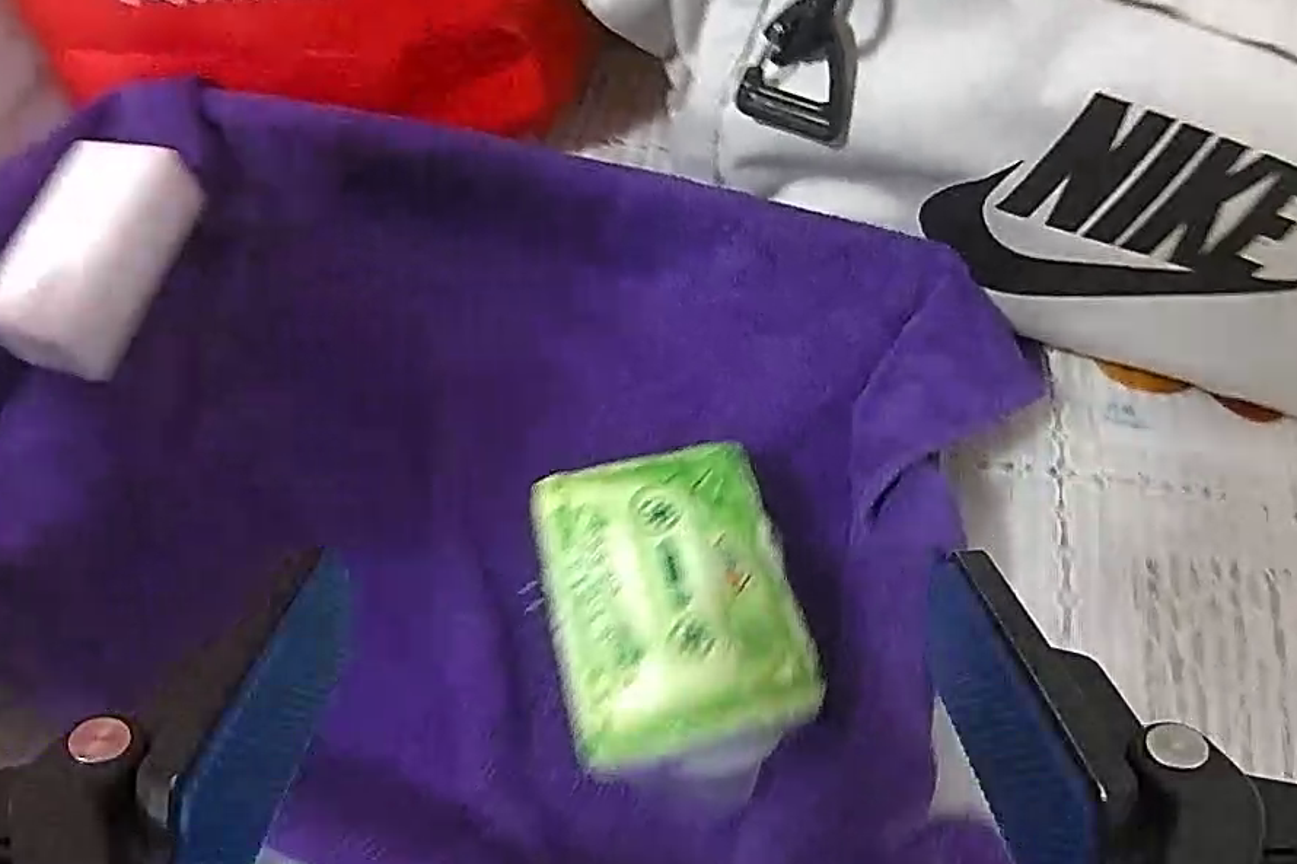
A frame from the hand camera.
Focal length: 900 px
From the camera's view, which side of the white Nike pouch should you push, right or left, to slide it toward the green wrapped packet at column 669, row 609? right
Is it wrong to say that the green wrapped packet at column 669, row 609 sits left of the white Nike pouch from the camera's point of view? no
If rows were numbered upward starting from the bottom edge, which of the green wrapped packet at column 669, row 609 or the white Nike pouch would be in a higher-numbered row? the white Nike pouch
